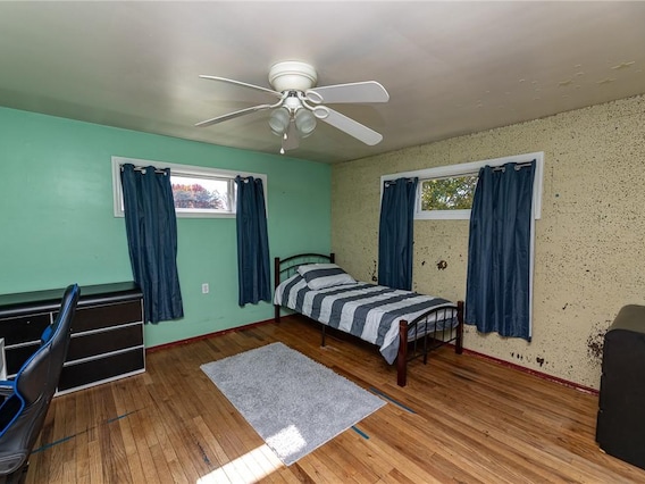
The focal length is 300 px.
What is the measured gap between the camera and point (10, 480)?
121cm

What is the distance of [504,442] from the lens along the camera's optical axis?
2.04 m

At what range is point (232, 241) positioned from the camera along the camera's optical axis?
12.6ft

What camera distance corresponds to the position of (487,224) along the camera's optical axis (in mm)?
3129

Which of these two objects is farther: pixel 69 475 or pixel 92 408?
pixel 92 408

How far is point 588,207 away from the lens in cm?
264

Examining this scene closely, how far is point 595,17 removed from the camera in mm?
1460

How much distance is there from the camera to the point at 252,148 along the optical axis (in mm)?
3791

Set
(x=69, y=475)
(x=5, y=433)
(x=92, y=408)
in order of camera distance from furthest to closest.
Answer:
1. (x=92, y=408)
2. (x=69, y=475)
3. (x=5, y=433)

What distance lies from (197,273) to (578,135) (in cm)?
402

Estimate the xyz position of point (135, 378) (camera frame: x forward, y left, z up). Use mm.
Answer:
(2707, 1754, -1279)

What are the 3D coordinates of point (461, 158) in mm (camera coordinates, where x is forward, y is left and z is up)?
(3379, -1521, 921)

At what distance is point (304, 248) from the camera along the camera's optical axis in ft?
15.3

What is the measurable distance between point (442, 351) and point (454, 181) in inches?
76.9

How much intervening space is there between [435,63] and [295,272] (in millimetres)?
3287

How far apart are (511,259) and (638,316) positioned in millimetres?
958

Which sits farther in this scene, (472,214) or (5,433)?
(472,214)

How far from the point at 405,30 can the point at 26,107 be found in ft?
9.88

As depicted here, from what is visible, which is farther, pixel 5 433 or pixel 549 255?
pixel 549 255

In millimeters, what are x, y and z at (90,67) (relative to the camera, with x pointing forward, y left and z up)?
(1783, 1446, 1083)

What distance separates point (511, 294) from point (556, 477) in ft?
5.17

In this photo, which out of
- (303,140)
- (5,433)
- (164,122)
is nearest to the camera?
(5,433)

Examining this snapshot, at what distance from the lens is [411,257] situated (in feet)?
12.6
